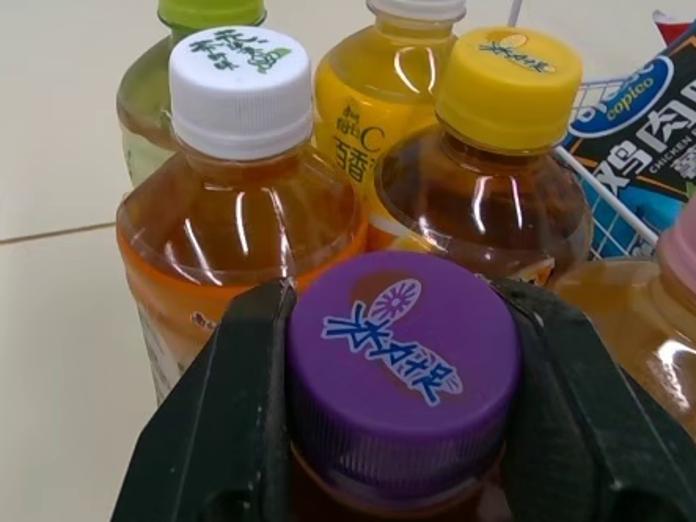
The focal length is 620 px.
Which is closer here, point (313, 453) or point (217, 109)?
point (313, 453)

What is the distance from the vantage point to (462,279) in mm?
89

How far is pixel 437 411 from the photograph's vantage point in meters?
0.07

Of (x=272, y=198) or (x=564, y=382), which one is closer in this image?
(x=564, y=382)

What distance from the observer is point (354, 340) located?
0.08m

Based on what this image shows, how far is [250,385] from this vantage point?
67 mm

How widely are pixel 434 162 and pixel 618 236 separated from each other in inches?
5.64

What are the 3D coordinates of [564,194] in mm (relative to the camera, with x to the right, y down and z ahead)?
(53, -16, 151)

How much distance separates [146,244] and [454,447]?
88 millimetres

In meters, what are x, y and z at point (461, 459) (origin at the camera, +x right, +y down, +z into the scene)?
(0.013, 0.024, 0.075)

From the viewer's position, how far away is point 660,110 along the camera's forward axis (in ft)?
0.85

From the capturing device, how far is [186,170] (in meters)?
0.14

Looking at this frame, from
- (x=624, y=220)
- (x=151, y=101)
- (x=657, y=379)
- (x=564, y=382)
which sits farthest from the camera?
(x=624, y=220)

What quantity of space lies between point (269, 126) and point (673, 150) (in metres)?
0.20

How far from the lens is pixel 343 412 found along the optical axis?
0.07m

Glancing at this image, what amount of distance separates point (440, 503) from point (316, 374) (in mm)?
23

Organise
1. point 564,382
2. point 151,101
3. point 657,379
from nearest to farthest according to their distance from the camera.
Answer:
point 564,382 < point 657,379 < point 151,101

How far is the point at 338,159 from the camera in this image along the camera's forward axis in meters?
0.21

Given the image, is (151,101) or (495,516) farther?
(151,101)

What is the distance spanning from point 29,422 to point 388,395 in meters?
0.21

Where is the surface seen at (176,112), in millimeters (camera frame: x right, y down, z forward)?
(-35, -31, 126)

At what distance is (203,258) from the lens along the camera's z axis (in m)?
0.13

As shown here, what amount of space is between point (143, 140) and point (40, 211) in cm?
17.1
